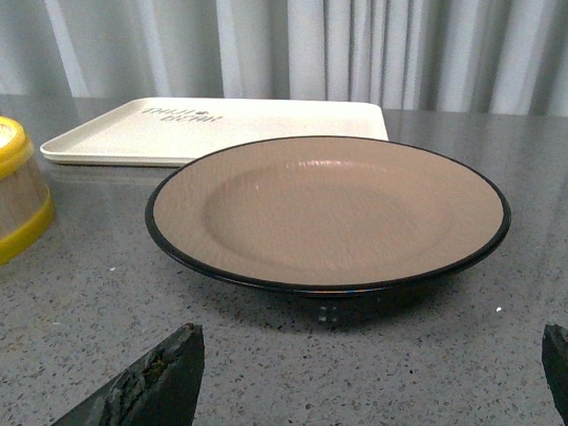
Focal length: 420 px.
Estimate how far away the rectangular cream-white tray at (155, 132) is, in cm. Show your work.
Real span ≈ 38.8 cm
Edges: (68, 131), (385, 131)
Span in pixels = 385 − 68 = 317 px
Distance from the camera = focal length × real span / span in pixels = 420 × 38.8 / 317 = 51.4 cm
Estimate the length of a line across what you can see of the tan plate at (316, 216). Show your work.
Real span ≈ 20.9 cm
Edges: (146, 216), (509, 216)
Span in pixels = 509 − 146 = 363 px
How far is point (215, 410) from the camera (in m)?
0.18
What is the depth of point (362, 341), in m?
0.22
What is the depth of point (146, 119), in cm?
59.6
